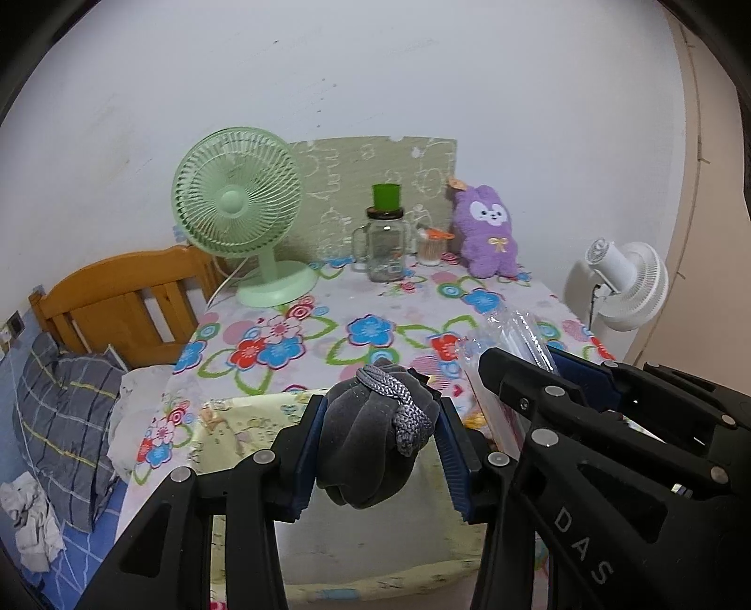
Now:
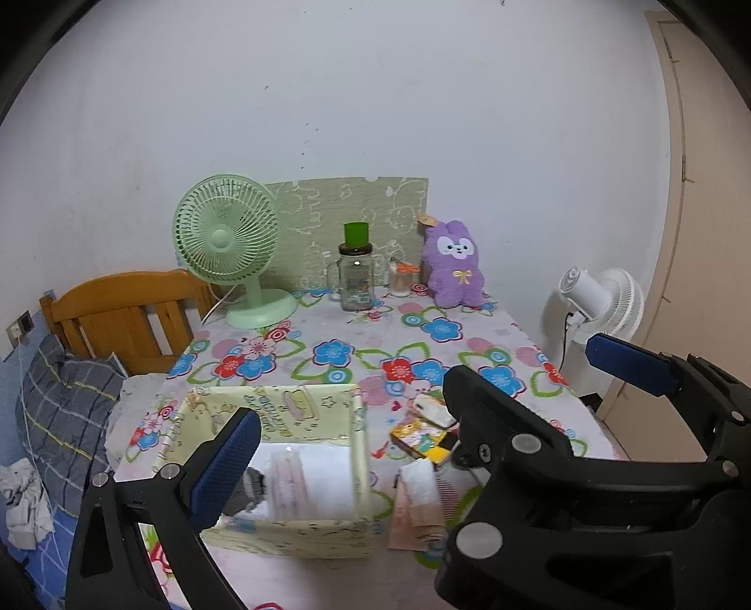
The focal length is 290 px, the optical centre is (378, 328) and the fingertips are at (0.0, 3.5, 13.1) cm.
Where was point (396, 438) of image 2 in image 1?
[471, 429]
